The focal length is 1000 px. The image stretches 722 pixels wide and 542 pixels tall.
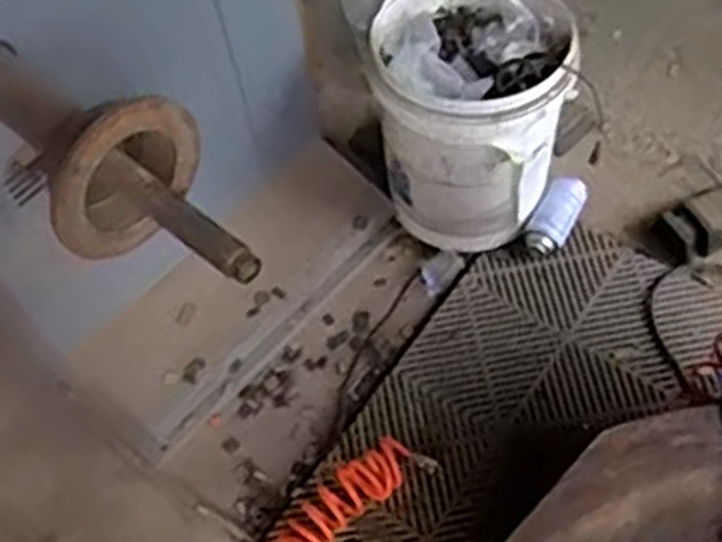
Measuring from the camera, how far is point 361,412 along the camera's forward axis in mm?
1449

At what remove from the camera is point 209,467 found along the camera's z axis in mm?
1409

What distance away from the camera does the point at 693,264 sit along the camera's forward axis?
1.557m

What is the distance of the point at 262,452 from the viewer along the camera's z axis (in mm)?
1423

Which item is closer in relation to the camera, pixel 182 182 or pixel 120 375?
pixel 182 182

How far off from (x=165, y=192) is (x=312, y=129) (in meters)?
0.688

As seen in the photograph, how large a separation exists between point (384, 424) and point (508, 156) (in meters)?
0.421

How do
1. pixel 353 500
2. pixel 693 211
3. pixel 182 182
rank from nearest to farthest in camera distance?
pixel 182 182, pixel 353 500, pixel 693 211

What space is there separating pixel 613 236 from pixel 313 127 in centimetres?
51.8

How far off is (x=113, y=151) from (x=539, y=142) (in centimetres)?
69.5

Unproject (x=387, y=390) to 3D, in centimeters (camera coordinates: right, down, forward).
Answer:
(3.9, 17.6, 147.2)

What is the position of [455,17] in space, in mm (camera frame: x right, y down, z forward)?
(138, -367, 1469)

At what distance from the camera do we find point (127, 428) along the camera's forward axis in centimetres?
143.6

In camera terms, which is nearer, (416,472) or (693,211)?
(416,472)

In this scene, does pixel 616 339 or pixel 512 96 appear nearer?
pixel 512 96

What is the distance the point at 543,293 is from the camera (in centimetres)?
153.5

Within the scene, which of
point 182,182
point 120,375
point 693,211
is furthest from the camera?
point 693,211

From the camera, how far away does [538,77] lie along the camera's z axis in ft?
4.499

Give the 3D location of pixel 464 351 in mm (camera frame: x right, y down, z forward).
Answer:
(154, 120, 1490)

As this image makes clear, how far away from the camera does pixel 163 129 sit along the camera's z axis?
0.968 m

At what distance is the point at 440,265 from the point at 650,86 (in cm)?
53.7

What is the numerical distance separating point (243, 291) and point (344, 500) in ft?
1.162

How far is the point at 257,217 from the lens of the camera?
5.154ft
